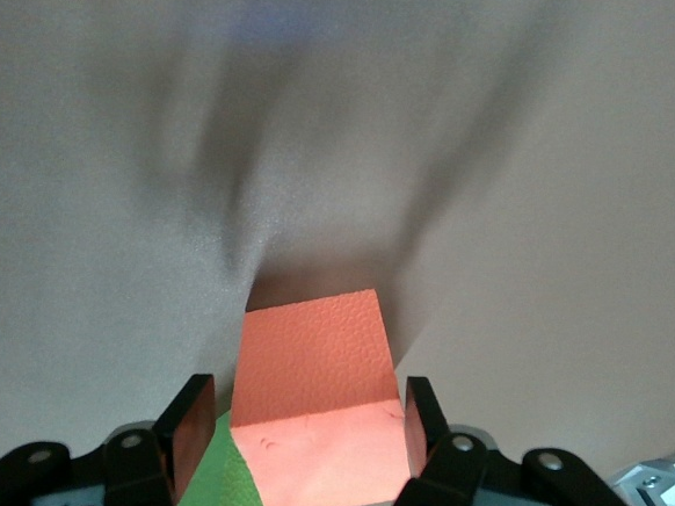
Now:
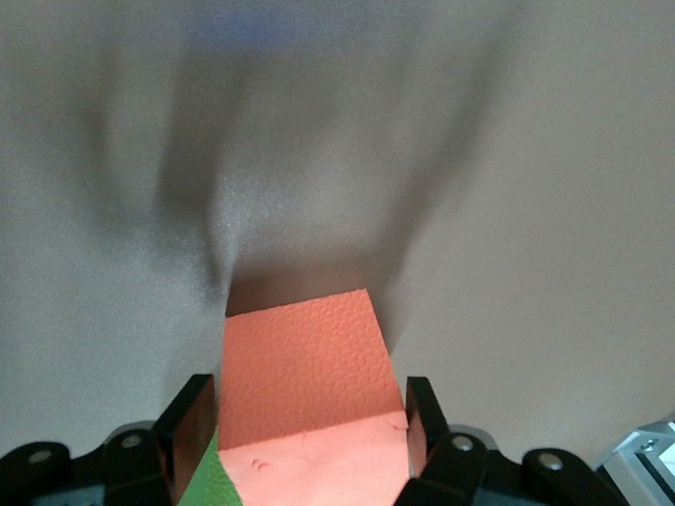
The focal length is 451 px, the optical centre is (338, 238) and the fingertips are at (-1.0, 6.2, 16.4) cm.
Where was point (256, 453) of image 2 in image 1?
[264, 432]
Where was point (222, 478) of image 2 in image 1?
[234, 454]
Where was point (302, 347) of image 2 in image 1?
[311, 340]
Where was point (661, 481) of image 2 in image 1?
out of view
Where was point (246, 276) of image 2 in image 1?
[267, 273]
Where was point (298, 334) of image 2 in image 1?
[309, 329]
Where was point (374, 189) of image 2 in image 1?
[395, 188]
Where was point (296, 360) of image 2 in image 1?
[305, 351]
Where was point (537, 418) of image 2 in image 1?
[540, 438]
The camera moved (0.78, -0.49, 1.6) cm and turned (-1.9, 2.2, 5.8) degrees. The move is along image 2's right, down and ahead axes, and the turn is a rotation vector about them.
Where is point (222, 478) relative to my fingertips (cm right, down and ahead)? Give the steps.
Match in image 1: (234, 454)
Lens distortion: small
With the camera's turn undone = (234, 454) rotated by (1.9, -2.2, -5.8) degrees = (239, 448)
Parallax in y = 448 - 478 = -30 px
Pixels from centre = 448 - 238 = 210 px
Depth = (focal length * move down - pixels from centre * move ahead) / parallax = (451 * (-0.49) - 210 * 1.6) / (-30) = (-220.99 - 336) / (-30) = -556.99 / (-30) = 18.6 cm
Right of the camera ≈ -4.9 cm
Down from the camera ≈ 10.0 cm
Offset = (right, down, depth) - fingertips = (-4.9, 10.0, 18.6) - (-1.0, 6.2, 16.4) = (-3.9, 3.8, 2.2) cm
Is that point where the fingertips would close? no
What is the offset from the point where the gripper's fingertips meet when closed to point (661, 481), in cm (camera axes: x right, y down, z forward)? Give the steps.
Match in image 1: out of view, so can't triangulate
Depth by eye ≈ 27.3 cm
Right of the camera ≈ 19.7 cm
Down from the camera ≈ 14.8 cm
Offset = (right, down, depth) - fingertips = (19.7, 14.8, 27.3) - (-1.0, 6.2, 16.4) = (20.7, 8.6, 10.9) cm
Is that point where the fingertips would close? no
